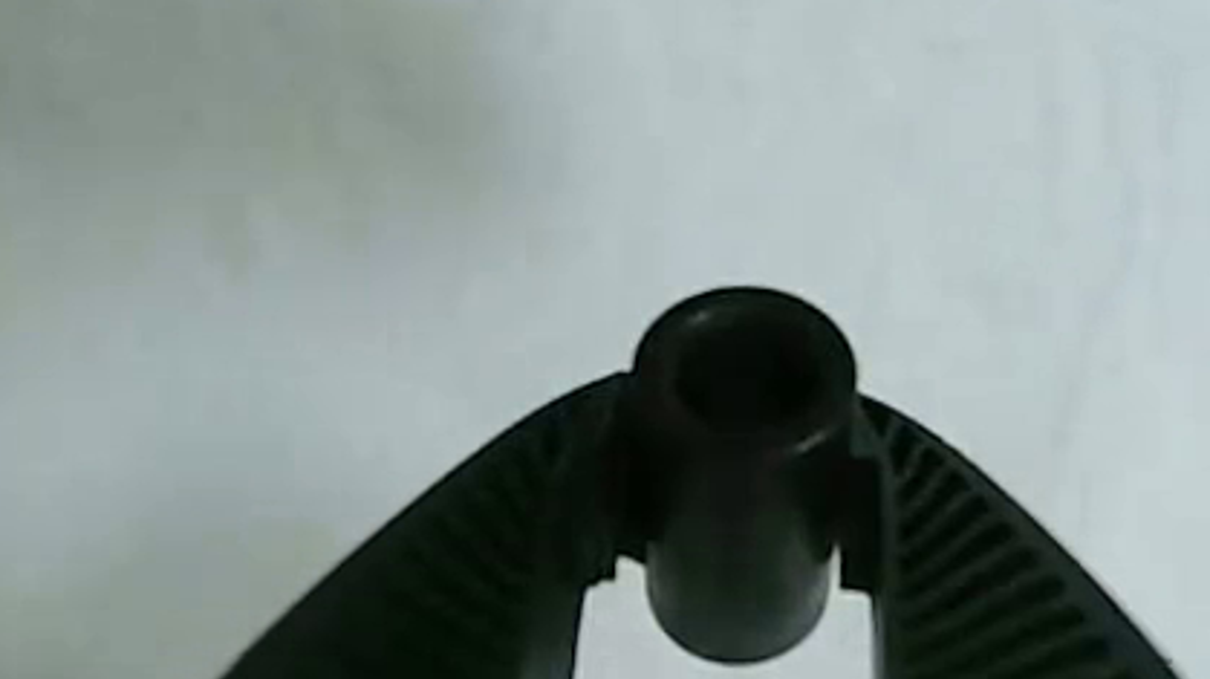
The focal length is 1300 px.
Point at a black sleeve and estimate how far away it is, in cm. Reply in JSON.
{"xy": [743, 544], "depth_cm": 11.9}
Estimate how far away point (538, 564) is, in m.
0.10
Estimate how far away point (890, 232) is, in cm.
20.2
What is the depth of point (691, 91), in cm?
19.6
